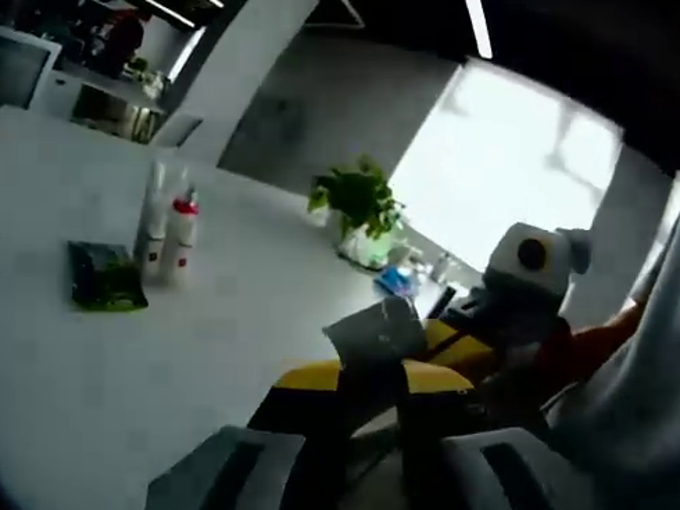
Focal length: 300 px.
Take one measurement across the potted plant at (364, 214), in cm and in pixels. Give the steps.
Real size ≈ 40.4 cm
Edge pixels: (331, 171), (387, 244)
Apparent size = √((387 - 331)² + (244 - 171)²) = 92 px
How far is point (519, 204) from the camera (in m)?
2.25
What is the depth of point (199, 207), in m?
0.70
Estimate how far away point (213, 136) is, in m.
2.57
